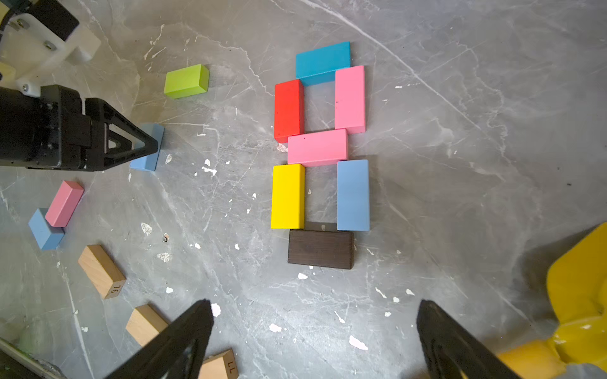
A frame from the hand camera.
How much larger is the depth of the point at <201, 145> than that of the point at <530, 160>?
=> Along the optical axis, the point at <201, 145> is offset behind the point at <530, 160> by 10cm.
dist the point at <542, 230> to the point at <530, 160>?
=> The distance separating the point at <542, 230> and the point at <530, 160> is roughly 5cm.
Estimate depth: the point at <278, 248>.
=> The distance between the lens and the point at <278, 248> is 22cm.
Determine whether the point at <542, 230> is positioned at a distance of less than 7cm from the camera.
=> no
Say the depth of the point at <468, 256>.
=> Seen from the camera, the point at <468, 256> lies at a depth of 17cm.
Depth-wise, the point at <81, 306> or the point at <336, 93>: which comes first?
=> Of the point at <81, 306> and the point at <336, 93>, the shallower in depth is the point at <336, 93>.
